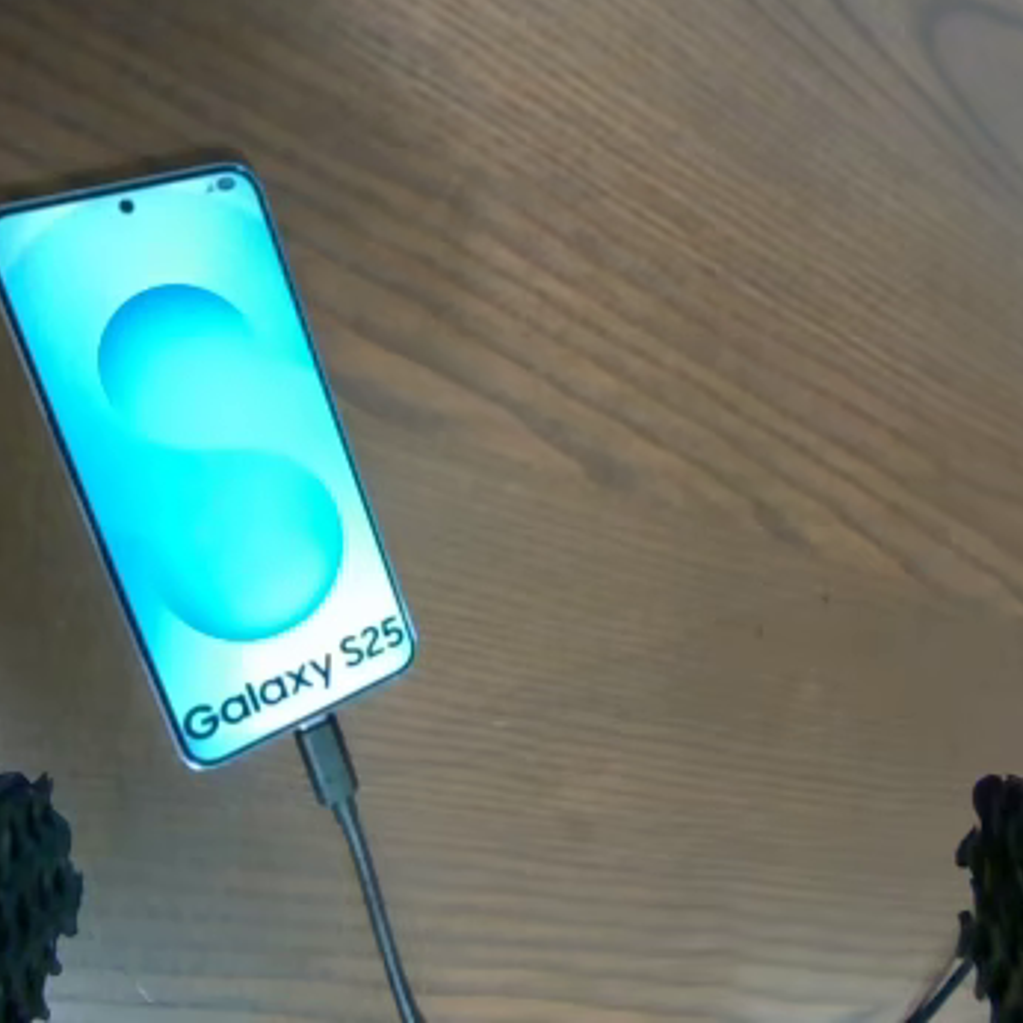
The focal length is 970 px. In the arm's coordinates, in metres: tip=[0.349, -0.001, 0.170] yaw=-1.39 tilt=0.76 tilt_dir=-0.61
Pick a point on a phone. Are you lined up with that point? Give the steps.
Phone: at (134, 267)
Going straight down, the gripper lands at: (139, 651)
Offset right in the image ≈ -0.005 m
Offset up in the image ≈ 0.094 m
Image right, in the arm's axes = (cos(yaw), sin(yaw)) = (cos(-1.39), sin(-1.39)) = (0.180, -0.984)
Image up, in the arm's axes = (-sin(yaw), cos(yaw)) = (0.984, 0.180)
Move = offset right × image right + offset up × image up = -0.005 × (0.180, -0.984) + 0.094 × (0.984, 0.180) = (0.092, 0.022) m
Goal = tip + move = (0.349, -0.001) + (0.092, 0.022) = (0.441, 0.021) m
Distance to move = √(0.092² + 0.022²) = 0.095 m
Lined up (within 0.02 m)? 0.095 ≥ 0.02, so no
